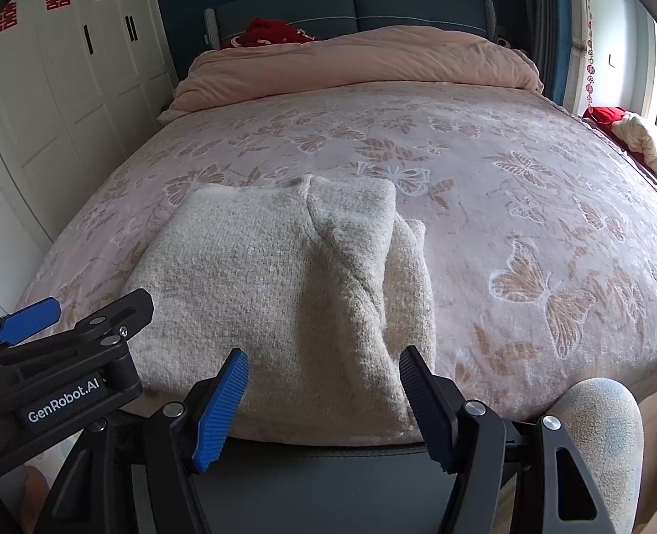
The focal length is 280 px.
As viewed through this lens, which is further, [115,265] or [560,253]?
[115,265]

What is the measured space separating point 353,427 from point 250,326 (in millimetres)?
91

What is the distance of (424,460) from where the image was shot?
0.583ft

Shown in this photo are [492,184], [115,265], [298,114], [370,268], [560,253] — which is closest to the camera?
[370,268]

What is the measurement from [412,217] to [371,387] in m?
0.237

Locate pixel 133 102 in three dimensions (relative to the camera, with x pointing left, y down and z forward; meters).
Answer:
(1.202, -1.053, 1.223)

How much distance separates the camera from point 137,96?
1.247 meters

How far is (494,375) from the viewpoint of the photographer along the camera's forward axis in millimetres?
190

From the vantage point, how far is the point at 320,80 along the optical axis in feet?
2.854

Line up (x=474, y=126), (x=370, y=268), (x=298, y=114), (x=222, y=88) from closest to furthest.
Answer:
(x=370, y=268), (x=474, y=126), (x=298, y=114), (x=222, y=88)

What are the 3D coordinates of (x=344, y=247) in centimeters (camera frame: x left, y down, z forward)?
(-1.1, -1.4, 19.6)

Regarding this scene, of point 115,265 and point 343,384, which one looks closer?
point 343,384

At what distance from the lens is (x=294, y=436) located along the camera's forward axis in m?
0.197

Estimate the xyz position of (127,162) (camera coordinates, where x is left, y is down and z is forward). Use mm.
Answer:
(598, -324, 646)

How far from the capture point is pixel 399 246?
0.225 metres

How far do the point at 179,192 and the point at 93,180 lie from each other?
1156mm

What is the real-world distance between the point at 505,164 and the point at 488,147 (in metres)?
0.071

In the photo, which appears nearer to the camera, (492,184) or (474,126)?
(492,184)

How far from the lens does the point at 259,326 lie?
17.6 cm

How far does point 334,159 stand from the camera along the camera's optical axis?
1.457 ft

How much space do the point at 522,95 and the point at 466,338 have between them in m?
1.338

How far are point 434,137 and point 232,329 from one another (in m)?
0.513

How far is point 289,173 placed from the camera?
0.425 metres
